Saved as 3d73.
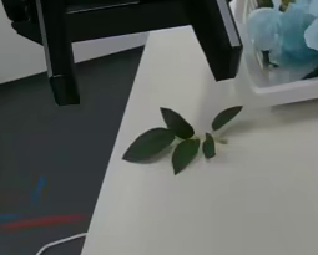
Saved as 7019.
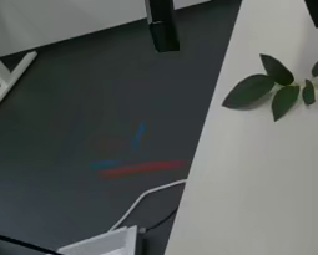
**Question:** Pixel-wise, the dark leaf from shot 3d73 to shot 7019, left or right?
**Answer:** Right

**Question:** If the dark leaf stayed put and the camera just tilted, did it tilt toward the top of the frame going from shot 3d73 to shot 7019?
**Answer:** No

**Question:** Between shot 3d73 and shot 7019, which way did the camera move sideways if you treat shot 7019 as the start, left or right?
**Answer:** Right

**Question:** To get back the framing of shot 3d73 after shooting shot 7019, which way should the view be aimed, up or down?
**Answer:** Up

